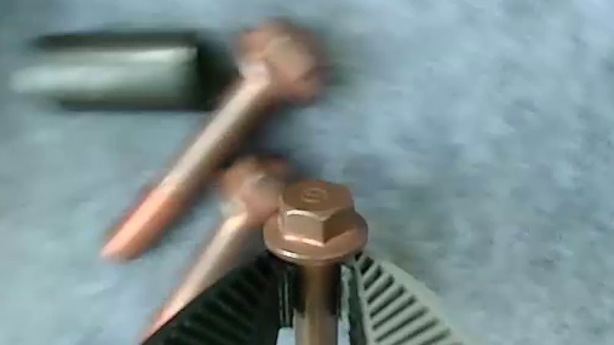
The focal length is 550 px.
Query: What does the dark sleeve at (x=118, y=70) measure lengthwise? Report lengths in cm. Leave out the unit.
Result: 5.1
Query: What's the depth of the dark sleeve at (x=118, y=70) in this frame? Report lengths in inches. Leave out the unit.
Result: 4.8
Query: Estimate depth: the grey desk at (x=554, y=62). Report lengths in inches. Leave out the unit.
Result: 4.6
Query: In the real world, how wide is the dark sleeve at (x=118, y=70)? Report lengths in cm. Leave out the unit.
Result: 1.8
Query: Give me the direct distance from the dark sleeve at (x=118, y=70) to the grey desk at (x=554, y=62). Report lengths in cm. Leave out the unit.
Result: 9.4
